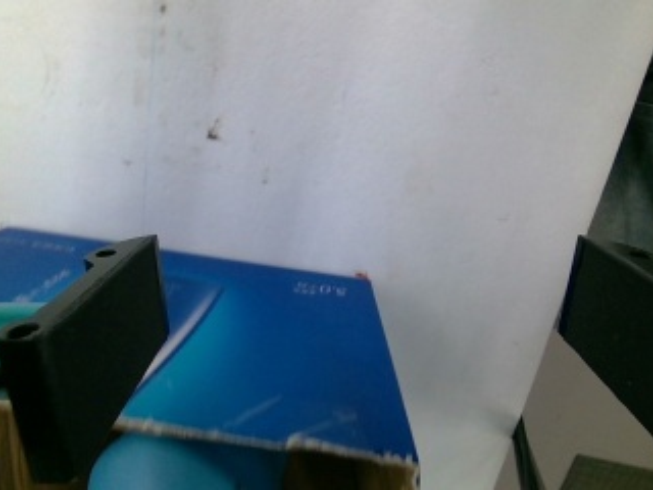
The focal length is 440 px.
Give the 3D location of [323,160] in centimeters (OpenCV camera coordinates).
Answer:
(-0.2, -5.4, 28.5)

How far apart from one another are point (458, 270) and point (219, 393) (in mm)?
198

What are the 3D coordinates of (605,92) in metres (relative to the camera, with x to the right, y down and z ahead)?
(0.174, -0.095, 0.276)

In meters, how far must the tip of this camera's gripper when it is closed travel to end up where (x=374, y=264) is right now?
0.20

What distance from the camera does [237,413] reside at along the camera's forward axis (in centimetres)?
16.2

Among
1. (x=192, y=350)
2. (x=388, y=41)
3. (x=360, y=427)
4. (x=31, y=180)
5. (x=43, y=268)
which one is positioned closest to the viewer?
(x=360, y=427)

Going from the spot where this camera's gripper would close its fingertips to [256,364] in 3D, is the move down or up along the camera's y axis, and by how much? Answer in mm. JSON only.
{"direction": "down", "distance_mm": 44}

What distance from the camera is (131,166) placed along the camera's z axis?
0.28 meters

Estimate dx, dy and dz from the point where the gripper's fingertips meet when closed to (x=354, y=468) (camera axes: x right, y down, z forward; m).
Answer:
(0.001, 0.072, 0.043)

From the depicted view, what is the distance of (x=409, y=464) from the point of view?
15.4 centimetres

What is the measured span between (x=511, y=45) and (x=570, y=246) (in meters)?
0.14

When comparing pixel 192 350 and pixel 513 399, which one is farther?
pixel 513 399

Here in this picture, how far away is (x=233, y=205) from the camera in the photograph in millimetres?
293

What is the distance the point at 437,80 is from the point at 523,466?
0.29 metres

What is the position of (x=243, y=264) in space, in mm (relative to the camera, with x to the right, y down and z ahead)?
(-56, 13, 299)

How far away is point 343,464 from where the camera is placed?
156 millimetres

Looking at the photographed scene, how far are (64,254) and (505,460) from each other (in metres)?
0.36

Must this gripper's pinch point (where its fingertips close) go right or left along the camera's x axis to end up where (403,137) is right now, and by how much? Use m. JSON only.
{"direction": "right", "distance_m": 0.039}

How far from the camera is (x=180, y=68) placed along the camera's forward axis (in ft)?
0.87

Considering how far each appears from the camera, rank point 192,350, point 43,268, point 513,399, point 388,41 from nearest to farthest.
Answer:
point 192,350 → point 43,268 → point 388,41 → point 513,399

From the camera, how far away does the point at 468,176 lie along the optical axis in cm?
29.0

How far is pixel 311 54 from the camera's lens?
26.5 cm

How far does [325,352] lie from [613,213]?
35.3 cm

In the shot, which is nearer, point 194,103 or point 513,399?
point 194,103

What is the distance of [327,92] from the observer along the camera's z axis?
0.27 metres

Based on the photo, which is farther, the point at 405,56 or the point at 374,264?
the point at 374,264

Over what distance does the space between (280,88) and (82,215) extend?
15.6 centimetres
